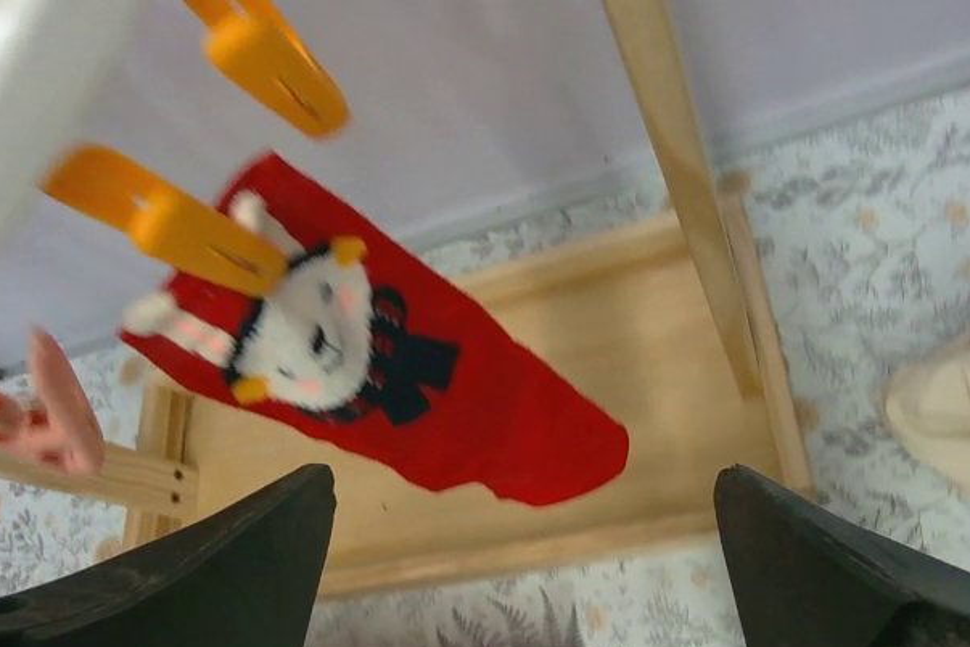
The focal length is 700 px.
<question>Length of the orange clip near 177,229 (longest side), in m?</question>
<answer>I'd put the orange clip near 177,229 at 0.059 m.</answer>
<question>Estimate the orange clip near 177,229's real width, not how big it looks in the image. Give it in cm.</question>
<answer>1.6 cm wide.</answer>
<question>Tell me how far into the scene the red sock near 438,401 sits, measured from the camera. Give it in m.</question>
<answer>It's roughly 0.264 m from the lens.</answer>
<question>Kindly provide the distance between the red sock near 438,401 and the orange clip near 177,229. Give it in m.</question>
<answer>Straight line: 0.124 m.</answer>
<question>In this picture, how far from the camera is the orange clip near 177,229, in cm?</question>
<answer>Close to 15.6 cm.</answer>
